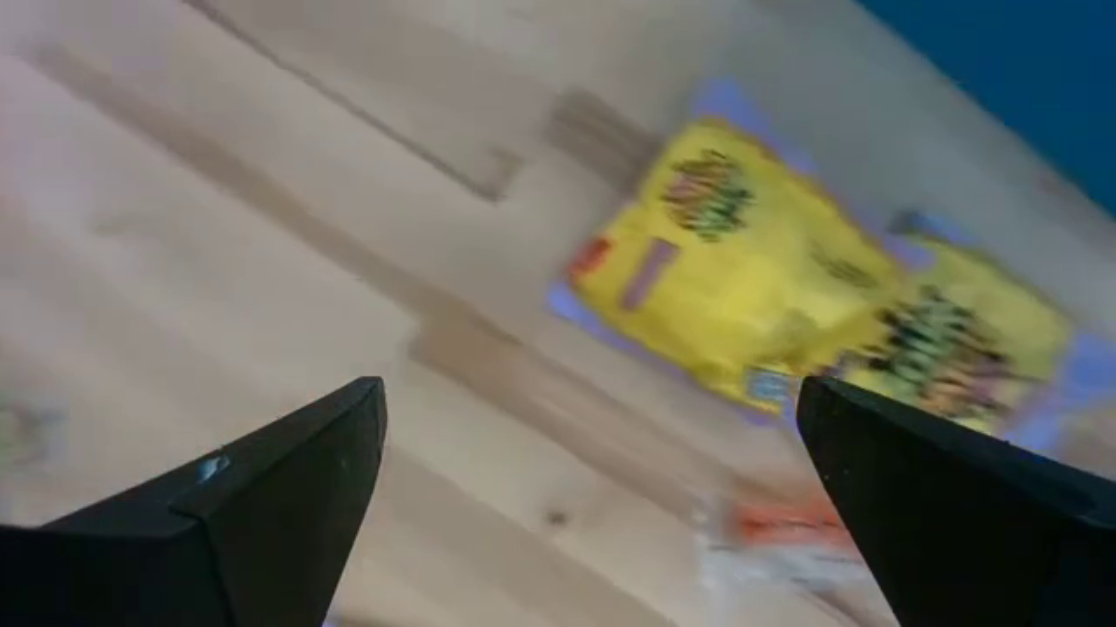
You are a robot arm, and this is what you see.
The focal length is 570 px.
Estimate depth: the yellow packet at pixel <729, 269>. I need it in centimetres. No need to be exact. Around 16 centimetres
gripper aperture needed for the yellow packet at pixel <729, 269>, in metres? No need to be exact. Around 0.07 metres
